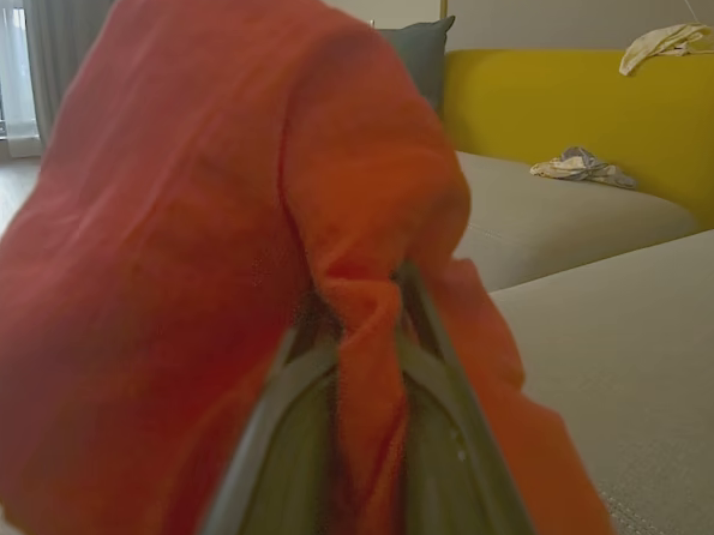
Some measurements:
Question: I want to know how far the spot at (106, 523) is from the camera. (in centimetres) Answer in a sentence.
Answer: Seen from the camera, the spot at (106, 523) lies at a depth of 10.7 cm.

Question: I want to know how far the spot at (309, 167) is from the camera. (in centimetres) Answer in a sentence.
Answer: Seen from the camera, the spot at (309, 167) lies at a depth of 9.6 cm.

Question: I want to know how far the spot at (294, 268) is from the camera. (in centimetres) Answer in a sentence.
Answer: Seen from the camera, the spot at (294, 268) lies at a depth of 10.1 cm.

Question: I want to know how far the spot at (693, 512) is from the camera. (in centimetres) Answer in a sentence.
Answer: Seen from the camera, the spot at (693, 512) lies at a depth of 41.7 cm.

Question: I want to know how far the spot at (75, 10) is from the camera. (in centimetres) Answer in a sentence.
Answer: Seen from the camera, the spot at (75, 10) lies at a depth of 294.9 cm.

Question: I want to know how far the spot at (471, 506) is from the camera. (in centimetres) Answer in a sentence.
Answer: Seen from the camera, the spot at (471, 506) lies at a depth of 6.6 cm.

